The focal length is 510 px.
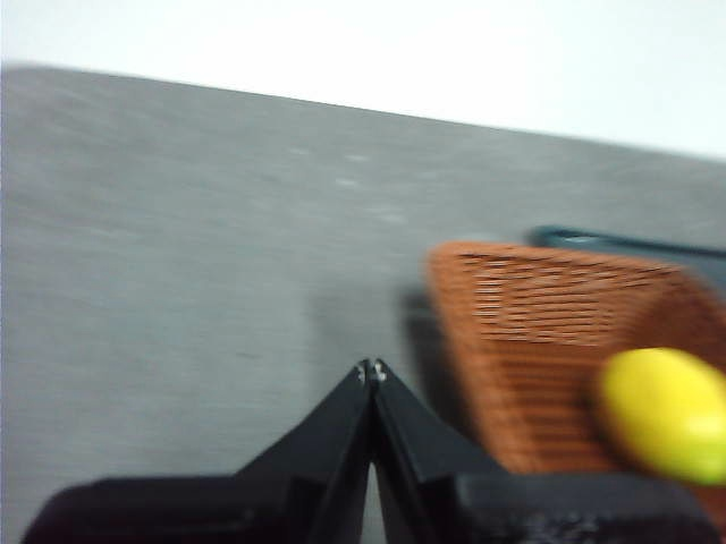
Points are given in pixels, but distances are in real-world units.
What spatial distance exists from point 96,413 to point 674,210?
64.3 centimetres

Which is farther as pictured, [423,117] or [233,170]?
[423,117]

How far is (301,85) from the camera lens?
70.4 cm

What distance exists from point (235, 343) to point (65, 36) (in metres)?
0.545

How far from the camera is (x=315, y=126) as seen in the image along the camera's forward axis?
2.095 ft

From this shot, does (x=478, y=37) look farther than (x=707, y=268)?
Yes

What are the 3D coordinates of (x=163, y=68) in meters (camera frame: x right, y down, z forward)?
(-0.265, -0.261, 0.662)

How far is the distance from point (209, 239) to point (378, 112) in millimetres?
428

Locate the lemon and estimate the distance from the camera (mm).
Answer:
(666, 414), 240 mm

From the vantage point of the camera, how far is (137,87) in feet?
2.086

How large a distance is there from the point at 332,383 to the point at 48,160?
331 millimetres

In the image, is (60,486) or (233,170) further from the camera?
(233,170)

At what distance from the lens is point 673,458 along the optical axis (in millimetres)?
232

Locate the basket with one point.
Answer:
[546,339]

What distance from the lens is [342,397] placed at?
10.7 cm

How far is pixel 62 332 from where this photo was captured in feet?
0.920

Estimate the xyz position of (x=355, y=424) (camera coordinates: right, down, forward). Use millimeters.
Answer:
(-3, 28, 96)

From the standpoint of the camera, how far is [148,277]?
0.334m

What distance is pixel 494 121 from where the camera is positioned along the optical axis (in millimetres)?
784
